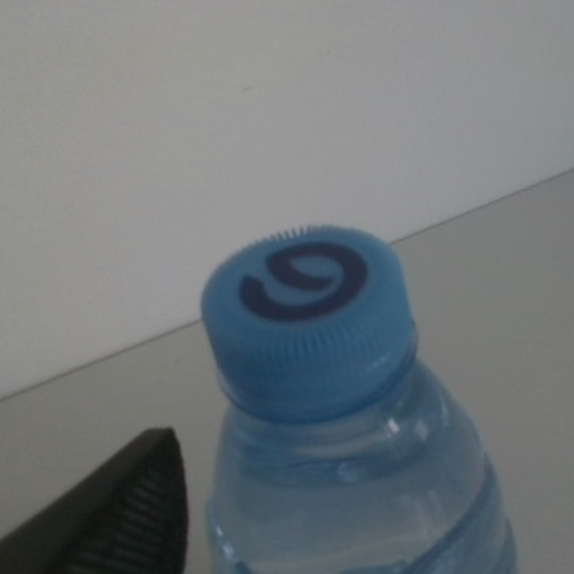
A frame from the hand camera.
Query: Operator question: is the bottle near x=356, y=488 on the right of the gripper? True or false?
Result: false
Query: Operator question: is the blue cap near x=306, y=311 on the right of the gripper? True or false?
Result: false
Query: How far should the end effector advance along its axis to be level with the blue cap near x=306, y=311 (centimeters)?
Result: 23.3 centimeters
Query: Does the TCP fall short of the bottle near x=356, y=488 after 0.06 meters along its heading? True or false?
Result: true
